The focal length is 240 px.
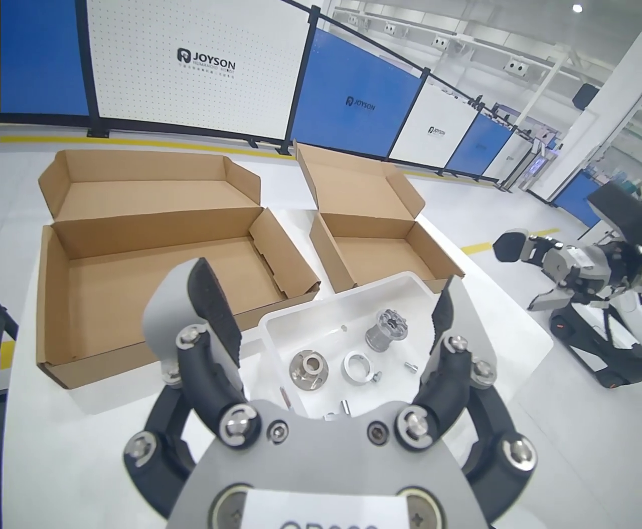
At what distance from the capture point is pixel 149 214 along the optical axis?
375 millimetres

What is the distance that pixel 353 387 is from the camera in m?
0.358

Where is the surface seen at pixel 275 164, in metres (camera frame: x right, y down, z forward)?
(-0.349, -0.790, 1.859)

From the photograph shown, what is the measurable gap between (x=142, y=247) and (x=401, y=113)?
2300 mm

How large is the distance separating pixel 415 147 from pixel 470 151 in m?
0.972

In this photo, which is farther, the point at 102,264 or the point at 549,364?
the point at 549,364

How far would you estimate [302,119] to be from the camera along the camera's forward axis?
175.0cm

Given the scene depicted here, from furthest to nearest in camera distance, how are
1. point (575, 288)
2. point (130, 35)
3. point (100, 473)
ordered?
point (130, 35)
point (575, 288)
point (100, 473)

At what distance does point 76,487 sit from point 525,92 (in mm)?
5666

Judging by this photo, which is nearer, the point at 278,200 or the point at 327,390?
the point at 327,390

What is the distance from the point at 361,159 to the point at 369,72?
1.482 metres

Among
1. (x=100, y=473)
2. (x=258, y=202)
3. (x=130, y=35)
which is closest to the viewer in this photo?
(x=100, y=473)

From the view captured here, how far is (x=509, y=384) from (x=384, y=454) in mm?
554

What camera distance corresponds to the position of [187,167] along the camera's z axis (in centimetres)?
54.1

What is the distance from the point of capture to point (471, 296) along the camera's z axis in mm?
617

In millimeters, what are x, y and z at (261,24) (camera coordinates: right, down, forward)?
(-340, -1400, 1303)

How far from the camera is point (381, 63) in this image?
5.453ft

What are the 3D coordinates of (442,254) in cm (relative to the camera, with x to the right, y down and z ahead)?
(30.6, -2.9, 59.8)

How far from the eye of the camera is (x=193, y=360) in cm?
7.6

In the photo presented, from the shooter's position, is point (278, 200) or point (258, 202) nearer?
point (258, 202)

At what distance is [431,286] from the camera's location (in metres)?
0.518

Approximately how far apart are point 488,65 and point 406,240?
5212 millimetres

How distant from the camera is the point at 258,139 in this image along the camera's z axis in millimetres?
1780
